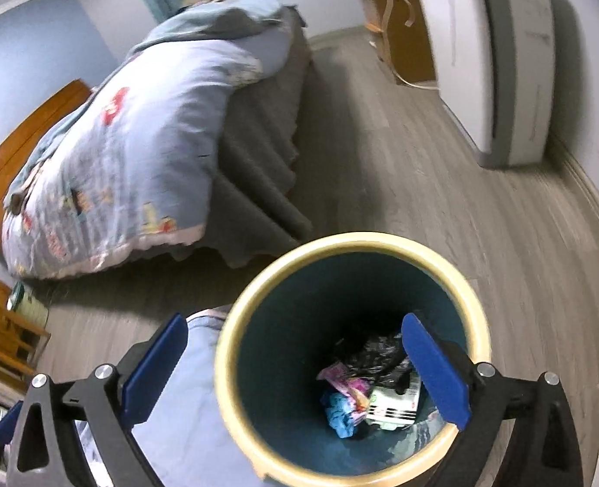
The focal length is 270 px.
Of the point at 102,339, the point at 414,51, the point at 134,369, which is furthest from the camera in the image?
the point at 414,51

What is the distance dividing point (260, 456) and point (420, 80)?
1337 mm

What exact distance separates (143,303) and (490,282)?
0.948 m

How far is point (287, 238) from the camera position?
50.3cm

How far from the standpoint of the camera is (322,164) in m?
0.828

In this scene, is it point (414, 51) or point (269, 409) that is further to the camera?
point (414, 51)

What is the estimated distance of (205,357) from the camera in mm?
291

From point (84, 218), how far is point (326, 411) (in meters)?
0.674

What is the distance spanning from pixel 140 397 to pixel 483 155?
789mm

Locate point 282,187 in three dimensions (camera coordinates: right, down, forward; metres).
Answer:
(-0.037, -0.118, 0.556)

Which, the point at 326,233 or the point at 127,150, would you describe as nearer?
the point at 127,150

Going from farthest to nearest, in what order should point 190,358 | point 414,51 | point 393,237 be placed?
1. point 414,51
2. point 190,358
3. point 393,237

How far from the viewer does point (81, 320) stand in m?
0.850

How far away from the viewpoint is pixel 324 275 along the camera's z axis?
1.035 ft

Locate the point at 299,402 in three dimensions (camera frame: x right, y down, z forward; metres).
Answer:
(0.001, 0.232, 0.340)

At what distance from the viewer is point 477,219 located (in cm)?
51.7

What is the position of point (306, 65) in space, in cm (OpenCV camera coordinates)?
(4.4, -100.3, 126.7)

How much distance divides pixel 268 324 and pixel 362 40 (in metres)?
2.305

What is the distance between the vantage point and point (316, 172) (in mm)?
813

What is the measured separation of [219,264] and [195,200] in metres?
0.464

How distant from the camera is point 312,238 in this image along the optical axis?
0.658 meters

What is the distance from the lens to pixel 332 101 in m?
1.091

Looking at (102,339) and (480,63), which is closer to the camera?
(480,63)
